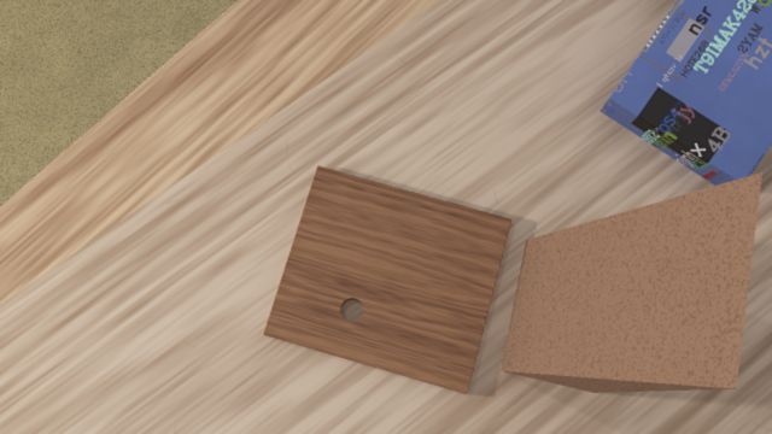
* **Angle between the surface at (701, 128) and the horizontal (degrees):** 9 degrees
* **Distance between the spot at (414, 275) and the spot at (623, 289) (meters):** 0.151 m
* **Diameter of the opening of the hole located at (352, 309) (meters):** 0.015 m
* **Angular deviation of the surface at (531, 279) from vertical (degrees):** 17 degrees
